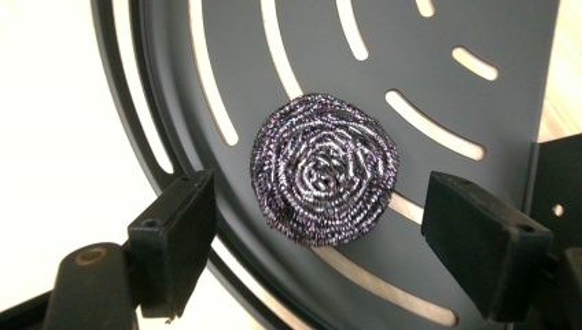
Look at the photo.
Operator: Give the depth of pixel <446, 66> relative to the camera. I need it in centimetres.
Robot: 14.9 centimetres
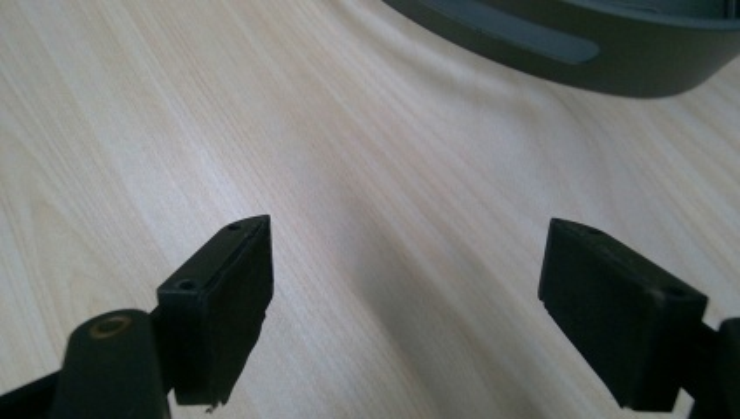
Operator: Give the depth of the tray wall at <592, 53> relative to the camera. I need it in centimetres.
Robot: 11.9 centimetres
